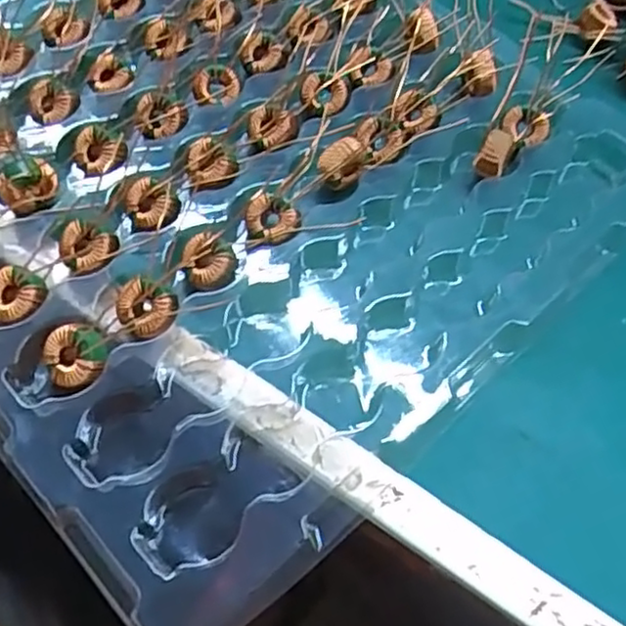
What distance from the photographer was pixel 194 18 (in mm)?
339

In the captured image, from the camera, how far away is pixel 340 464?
9.83 inches

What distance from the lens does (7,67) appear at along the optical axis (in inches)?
12.48

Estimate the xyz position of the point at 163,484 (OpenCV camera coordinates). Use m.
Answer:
(-0.051, 0.058, 0.238)

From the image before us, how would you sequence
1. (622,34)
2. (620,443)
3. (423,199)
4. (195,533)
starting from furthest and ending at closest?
1. (622,34)
2. (423,199)
3. (620,443)
4. (195,533)

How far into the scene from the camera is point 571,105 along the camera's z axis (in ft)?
1.06

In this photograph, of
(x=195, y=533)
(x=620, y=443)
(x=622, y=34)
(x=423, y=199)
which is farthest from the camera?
(x=622, y=34)

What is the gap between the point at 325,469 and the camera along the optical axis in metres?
0.25

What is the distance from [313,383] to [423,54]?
6.94 inches

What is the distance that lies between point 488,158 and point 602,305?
7.9 centimetres

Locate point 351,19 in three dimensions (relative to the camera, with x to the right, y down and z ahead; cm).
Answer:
(1.9, -14.4, 34.0)

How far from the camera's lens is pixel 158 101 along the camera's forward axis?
0.31 meters

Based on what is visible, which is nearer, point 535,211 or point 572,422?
point 572,422

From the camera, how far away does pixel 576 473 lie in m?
0.26

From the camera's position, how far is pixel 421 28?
0.33 metres

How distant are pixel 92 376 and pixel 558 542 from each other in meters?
0.18

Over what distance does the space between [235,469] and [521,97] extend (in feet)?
0.70

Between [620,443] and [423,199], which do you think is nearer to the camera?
[620,443]

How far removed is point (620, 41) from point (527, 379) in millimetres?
197

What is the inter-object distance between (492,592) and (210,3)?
0.29m

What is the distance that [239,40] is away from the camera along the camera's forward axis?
1.094 ft

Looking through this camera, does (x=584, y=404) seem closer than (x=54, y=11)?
Yes

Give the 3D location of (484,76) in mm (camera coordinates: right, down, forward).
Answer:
(80, -110, 325)
